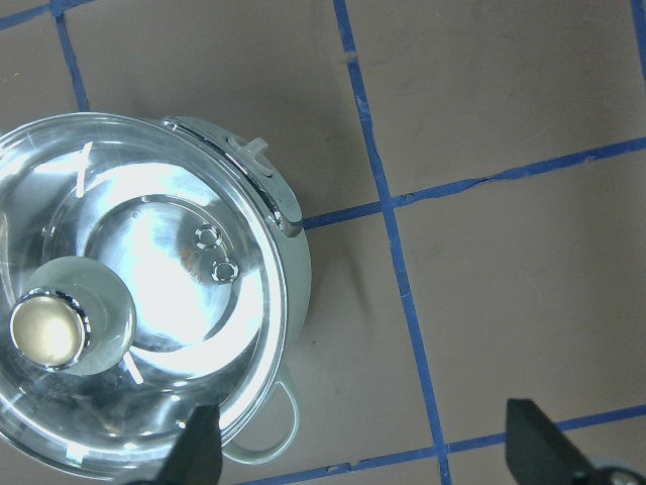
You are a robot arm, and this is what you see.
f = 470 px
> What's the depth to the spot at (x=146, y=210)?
38.3 centimetres.
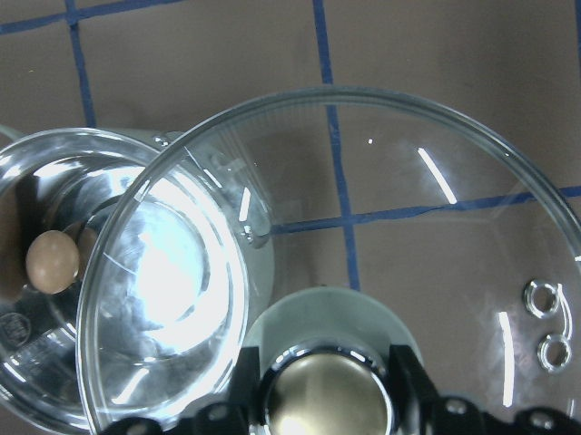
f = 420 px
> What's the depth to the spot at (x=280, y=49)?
40.6 centimetres.
